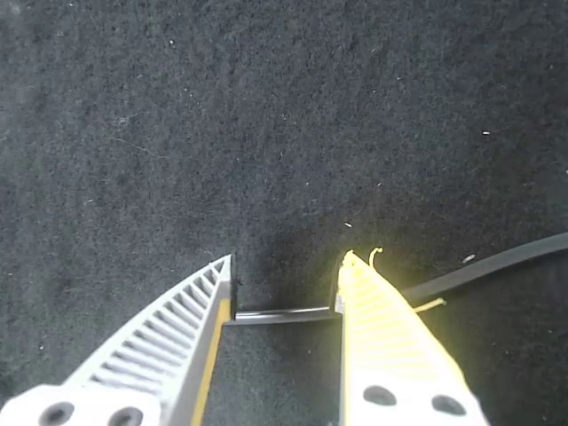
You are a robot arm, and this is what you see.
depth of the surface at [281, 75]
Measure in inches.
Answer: 5.7 in
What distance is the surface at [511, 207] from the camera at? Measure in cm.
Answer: 12.8 cm
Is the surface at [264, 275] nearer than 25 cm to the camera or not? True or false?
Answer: True
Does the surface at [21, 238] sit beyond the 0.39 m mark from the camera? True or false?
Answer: False
